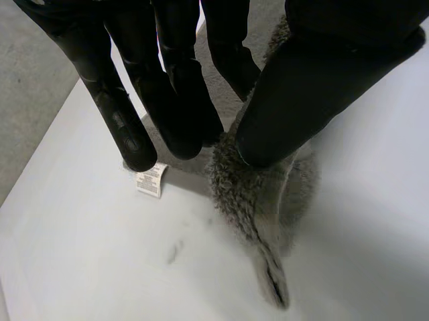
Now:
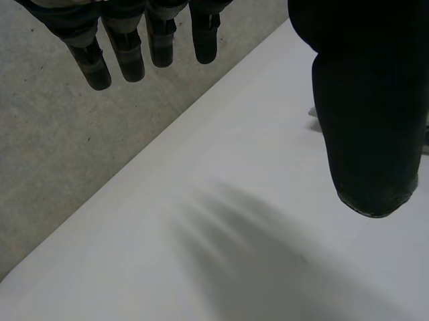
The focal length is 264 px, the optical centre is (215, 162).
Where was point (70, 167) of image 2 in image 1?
[12, 112]
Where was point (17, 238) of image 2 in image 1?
out of view
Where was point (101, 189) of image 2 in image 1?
[51, 126]
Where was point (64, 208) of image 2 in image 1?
[22, 151]
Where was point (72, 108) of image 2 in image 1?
out of view
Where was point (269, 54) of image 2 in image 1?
out of view
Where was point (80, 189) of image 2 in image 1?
[31, 131]
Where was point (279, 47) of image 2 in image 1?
out of view
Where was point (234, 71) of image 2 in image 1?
out of view
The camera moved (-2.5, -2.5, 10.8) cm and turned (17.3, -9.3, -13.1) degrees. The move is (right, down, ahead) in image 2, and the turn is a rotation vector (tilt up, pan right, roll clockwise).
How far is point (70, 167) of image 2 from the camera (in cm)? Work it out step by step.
Same point in image 1: (12, 112)
Lens distortion: small
With the camera's turn undone = (12, 112) rotated by (-17.3, 9.3, 13.1) degrees = (83, 158)
Parallax in x = 83 − 70 = 13 px
Pixels from centre = 83 − 215 = -132 px
Depth = (focal length × move right − pixels from centre × move ahead) / parallax = (264 × (-2.5) − (-132) × 10.8) / 13 = (-660 − (-1425.6)) / 13 = 765.6 / 13 = 58.9 cm
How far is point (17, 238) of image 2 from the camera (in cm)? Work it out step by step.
Same point in image 1: out of view, so can't triangulate
Depth by eye ≈ 55.6 cm
